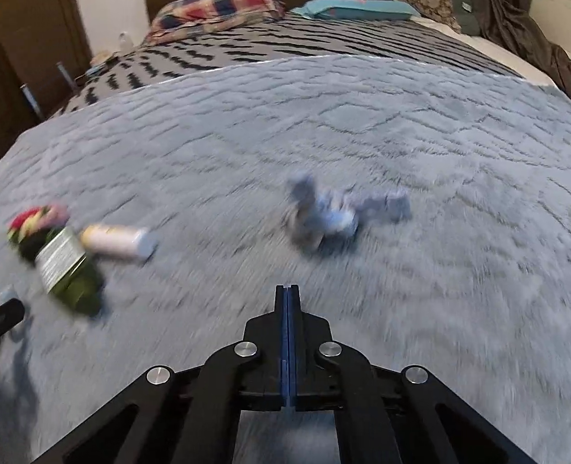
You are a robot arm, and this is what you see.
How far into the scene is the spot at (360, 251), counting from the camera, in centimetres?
15.1 centimetres
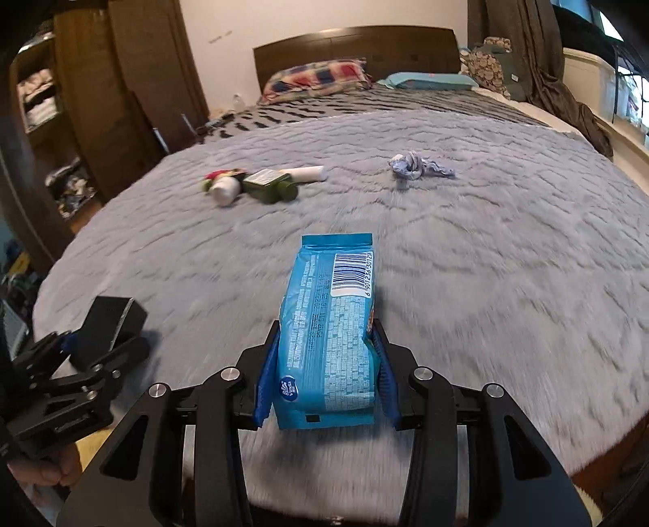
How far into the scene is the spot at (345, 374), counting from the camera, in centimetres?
8.9 centimetres
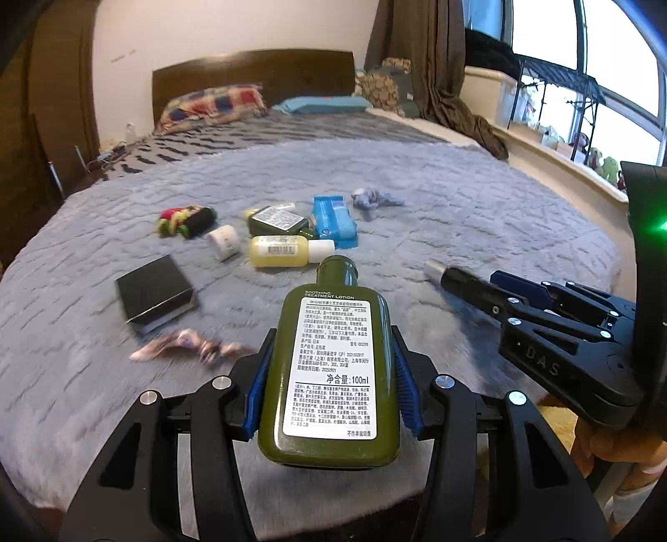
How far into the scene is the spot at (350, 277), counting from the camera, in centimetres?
13.2 centimetres
